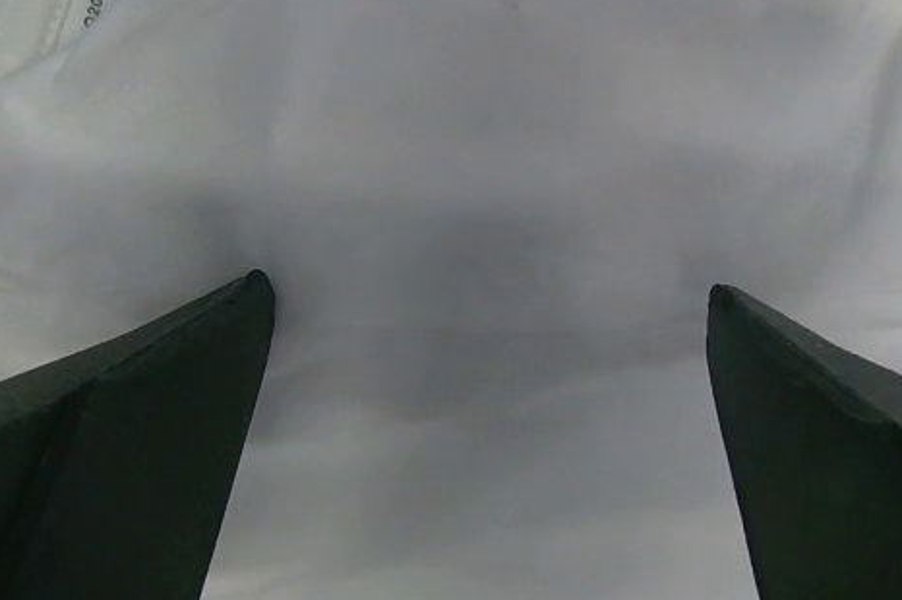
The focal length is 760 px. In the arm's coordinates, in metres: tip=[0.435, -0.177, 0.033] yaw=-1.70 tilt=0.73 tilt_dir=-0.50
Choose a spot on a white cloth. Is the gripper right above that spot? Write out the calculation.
White cloth: pixel (521, 43)
Where the gripper would land: (468, 277)
Gap right in the picture ≈ 0.011 m
Gap up in the picture ≈ 0.049 m
Picture right, in the arm's axes = (cos(yaw), sin(yaw)) = (cos(-1.70), sin(-1.70)) = (-0.129, -0.992)
Picture up, in the arm's axes = (-sin(yaw), cos(yaw)) = (0.992, -0.129)
Move = gap right × picture right + gap up × picture up = 0.011 × (-0.129, -0.992) + 0.049 × (0.992, -0.129) = (0.047, -0.017) m
Goal = tip + move = (0.435, -0.177) + (0.047, -0.017) = (0.482, -0.194) m
Length of the move = √(0.047² + (-0.017)²) = 0.050 m
Lined up (within 0.02 m)? 0.050 ≥ 0.02, so no
